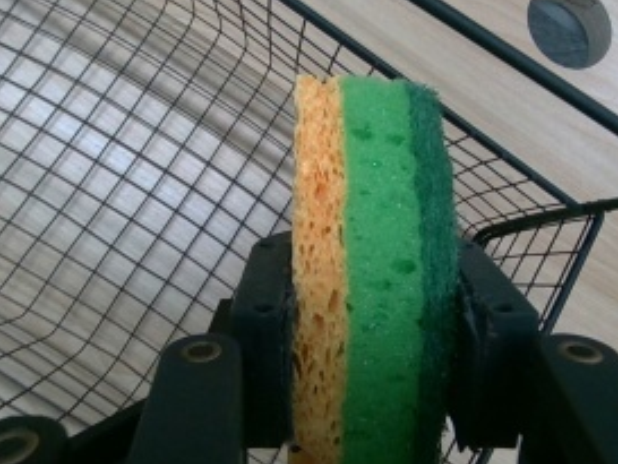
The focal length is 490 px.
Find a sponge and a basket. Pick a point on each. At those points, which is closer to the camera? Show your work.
Sponge: at (372, 220), depth ≈ 7.8 cm
Basket: at (53, 229), depth ≈ 19.9 cm
Depths: 7.8 < 19.9
Closer to the camera: sponge
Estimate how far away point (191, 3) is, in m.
0.223
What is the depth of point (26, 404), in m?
0.191
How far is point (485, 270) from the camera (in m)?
0.089
